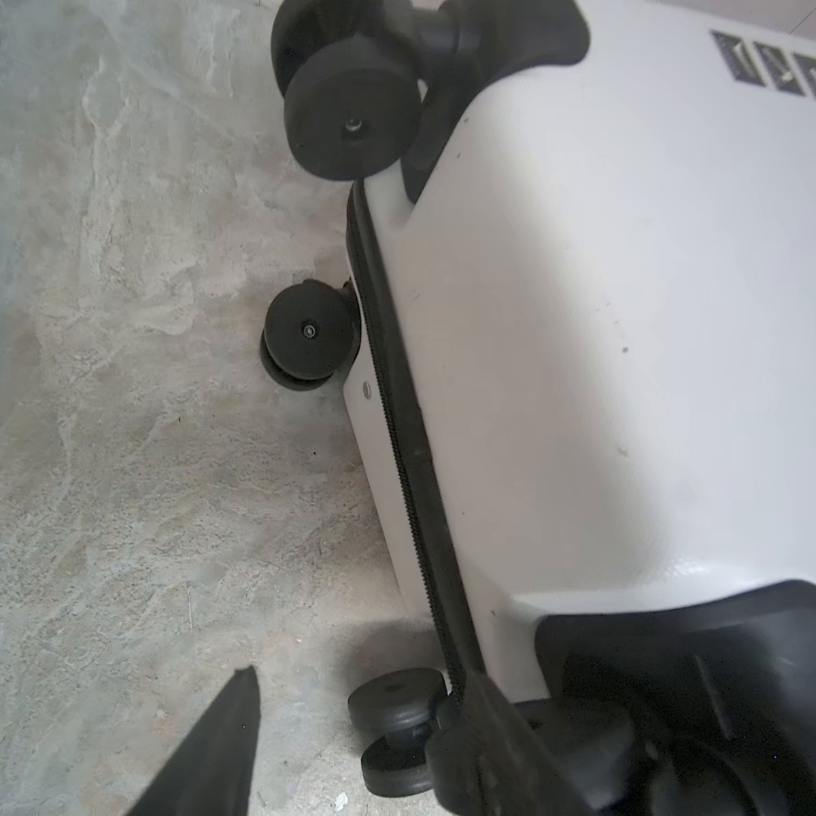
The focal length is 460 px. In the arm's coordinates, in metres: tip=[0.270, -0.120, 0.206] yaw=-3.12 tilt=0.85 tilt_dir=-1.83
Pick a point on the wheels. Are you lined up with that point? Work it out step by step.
Wheels: at (309, 338)
Where the gripper would land if lowered straight down: (257, 637)
Error right in the picture ≈ 0.016 m
Error up in the picture ≈ 0.164 m
Picture right, in the arm's axes = (cos(yaw), sin(yaw)) = (cos(-3.12), sin(-3.12)) = (-1.000, -0.022)
Picture up, in the arm's axes = (-sin(yaw), cos(yaw)) = (0.022, -1.000)
Move = error right · picture right + error up · picture up = 0.016 · (-1.000, -0.022) + 0.164 · (0.022, -1.000) = (-0.012, -0.164) m
Target = tip + move = (0.270, -0.120) + (-0.012, -0.164) = (0.258, -0.284) m
Distance to move = √((-0.012)² + (-0.164)²) = 0.164 m
Lined up (within 0.02 m)? 0.164 ≥ 0.02, so no
